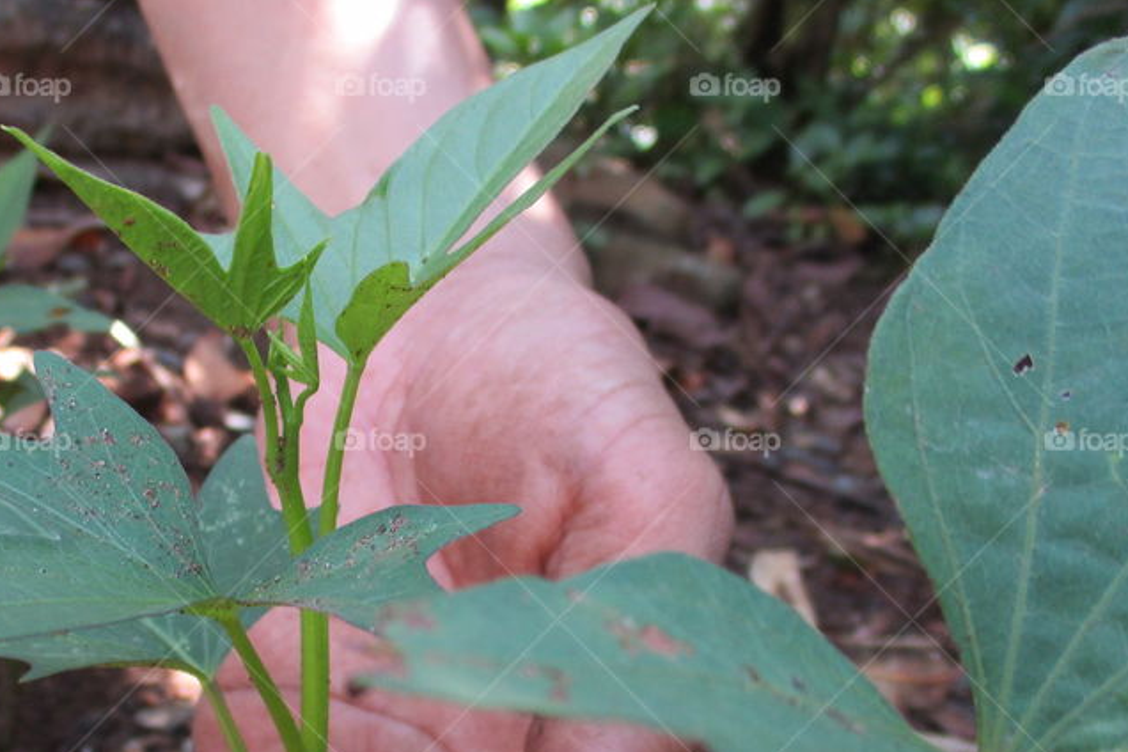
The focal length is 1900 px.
Work out how far the plant stem at 321,680 is from the camera's viewpoint. Measure in m. A rough figure will do. -> about 0.30 m
is the large green leaf at 430,190 over 0.087 m wide
(Y/N) -> N
